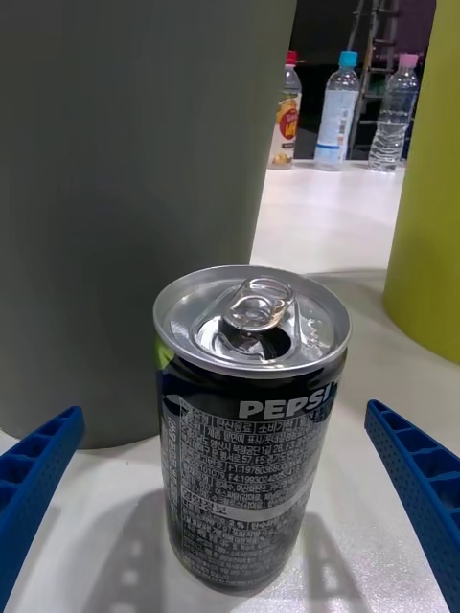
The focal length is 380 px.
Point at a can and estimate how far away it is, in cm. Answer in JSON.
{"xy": [249, 431], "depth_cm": 8.8}
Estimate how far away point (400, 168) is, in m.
0.863
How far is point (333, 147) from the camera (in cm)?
75.8
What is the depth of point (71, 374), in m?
0.153
